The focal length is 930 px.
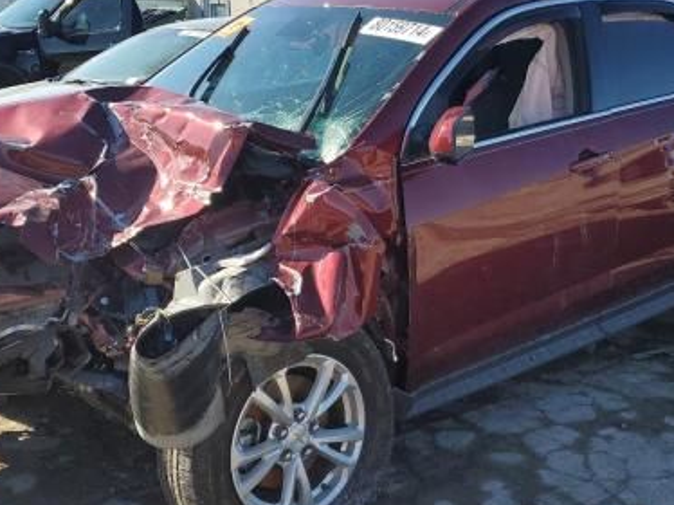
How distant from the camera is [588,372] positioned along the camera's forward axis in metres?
4.72

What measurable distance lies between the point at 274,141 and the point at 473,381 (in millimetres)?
1289

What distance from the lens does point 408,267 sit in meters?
3.39

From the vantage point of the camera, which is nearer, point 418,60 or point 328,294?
point 328,294

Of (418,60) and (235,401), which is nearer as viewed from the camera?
(235,401)

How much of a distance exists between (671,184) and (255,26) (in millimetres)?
2186

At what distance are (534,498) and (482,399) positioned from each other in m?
0.89

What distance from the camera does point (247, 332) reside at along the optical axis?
2930mm

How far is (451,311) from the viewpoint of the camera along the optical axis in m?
3.56

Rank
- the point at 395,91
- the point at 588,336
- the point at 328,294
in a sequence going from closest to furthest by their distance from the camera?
the point at 328,294, the point at 395,91, the point at 588,336

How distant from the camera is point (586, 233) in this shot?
4.05m

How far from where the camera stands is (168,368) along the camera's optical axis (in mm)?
2636

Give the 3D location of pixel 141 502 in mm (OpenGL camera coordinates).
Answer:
(-733, -936, -3501)

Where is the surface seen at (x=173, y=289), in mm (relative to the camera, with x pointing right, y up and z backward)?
(-520, -117, -2962)

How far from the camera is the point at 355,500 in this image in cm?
337

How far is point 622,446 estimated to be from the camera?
3.94m

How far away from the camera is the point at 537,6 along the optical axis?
13.1 feet

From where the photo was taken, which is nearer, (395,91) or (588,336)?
(395,91)

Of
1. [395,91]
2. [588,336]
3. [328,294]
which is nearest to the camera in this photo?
[328,294]

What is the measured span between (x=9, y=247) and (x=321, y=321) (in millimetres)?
1097

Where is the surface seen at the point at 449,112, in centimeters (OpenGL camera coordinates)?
(41, 51, -337)

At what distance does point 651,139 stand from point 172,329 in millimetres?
2637

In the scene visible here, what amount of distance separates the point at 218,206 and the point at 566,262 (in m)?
1.63
